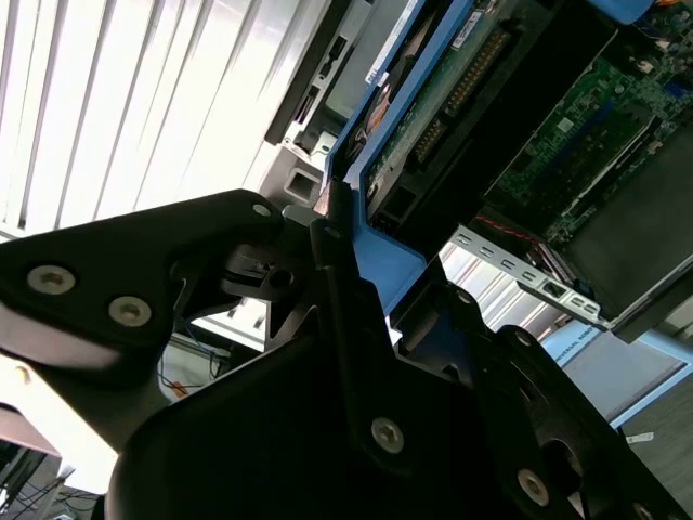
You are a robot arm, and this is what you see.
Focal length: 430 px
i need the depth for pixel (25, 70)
The distance between the lens and pixel (25, 70) is 43.1 centimeters.
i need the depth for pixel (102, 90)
The distance between the lens and pixel (102, 90) is 44.0 centimeters.
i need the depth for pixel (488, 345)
The distance between the lens and pixel (488, 345) is 10.5 centimeters.
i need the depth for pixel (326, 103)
The distance between the lens and pixel (326, 103) is 29.1 centimeters.
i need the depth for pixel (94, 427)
The distance between the lens and pixel (94, 427) is 6.3 centimeters.
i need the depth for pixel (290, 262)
The distance between the lens and pixel (290, 262) is 11.3 centimeters.
